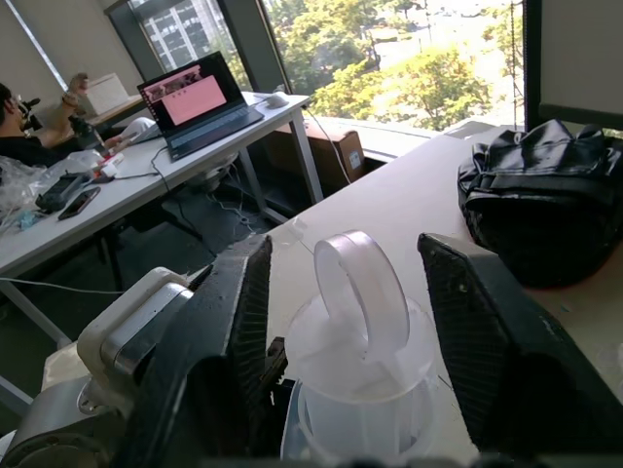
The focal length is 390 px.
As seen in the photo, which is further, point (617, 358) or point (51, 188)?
point (51, 188)

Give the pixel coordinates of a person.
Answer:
(20,116)

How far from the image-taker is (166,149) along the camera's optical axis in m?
1.081

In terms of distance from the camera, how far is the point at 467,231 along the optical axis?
505 mm

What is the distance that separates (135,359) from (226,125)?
987 mm

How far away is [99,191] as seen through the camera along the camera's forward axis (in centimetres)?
101.2

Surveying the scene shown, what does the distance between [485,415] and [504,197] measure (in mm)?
365

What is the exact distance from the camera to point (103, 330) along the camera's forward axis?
0.168m

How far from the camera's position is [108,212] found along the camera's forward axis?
939 mm

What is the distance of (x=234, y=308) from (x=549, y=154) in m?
0.462

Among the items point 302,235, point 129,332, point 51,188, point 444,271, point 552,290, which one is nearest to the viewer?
point 444,271

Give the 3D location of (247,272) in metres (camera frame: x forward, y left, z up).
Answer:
(0.078, 0.011, -0.008)

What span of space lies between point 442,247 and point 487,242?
1.166 feet

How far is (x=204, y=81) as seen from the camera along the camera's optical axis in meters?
1.051

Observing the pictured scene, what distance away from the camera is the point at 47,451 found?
0.188 m

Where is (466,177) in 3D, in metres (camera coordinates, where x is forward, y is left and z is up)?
(0.464, -0.196, 0.067)

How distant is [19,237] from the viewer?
95.3cm

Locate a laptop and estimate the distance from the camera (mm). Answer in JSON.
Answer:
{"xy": [196, 102], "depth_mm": 1065}

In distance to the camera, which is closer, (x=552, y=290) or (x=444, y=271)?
(x=444, y=271)
